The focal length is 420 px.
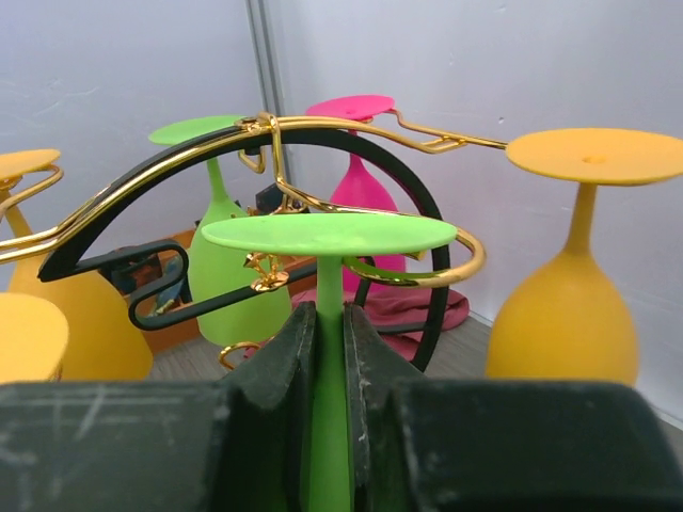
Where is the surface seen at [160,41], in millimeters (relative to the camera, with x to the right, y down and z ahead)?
(-282, -354, 668)

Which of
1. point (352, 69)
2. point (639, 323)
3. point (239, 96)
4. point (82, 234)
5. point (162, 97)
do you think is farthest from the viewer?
point (239, 96)

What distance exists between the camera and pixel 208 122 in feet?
0.95

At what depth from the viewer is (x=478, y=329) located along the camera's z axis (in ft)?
1.63

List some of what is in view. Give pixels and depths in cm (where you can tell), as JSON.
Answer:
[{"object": "upside-down green wine glass", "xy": [329, 233]}, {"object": "gold curl", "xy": [458, 273]}, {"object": "maroon cloth", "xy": [411, 307], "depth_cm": 51.4}]

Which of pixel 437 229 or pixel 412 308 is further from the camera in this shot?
pixel 412 308

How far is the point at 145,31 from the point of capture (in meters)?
0.65

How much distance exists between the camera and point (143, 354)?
0.32 meters

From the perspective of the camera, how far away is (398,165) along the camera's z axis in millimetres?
247

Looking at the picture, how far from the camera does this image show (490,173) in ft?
1.52

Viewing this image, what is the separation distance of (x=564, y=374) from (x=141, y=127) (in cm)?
71.3

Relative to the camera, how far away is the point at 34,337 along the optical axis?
3.72 inches

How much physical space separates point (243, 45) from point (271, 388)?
2.613ft

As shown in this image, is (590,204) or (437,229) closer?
(437,229)

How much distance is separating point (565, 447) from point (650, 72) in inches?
15.43

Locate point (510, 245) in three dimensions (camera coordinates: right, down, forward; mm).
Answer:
(198, -17, 473)

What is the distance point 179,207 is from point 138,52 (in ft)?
0.85

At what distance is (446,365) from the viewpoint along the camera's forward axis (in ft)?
1.48
